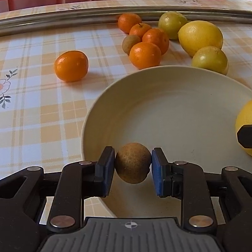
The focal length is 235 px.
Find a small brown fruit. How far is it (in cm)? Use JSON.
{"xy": [132, 162], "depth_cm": 13.4}
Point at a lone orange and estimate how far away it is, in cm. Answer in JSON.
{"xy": [71, 65], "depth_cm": 24.9}
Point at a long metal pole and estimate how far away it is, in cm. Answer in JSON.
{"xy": [73, 19], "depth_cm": 35.9}
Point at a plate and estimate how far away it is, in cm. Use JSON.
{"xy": [167, 100], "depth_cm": 24.3}
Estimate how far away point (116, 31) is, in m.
0.364
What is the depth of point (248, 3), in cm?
57.9
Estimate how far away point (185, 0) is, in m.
0.524
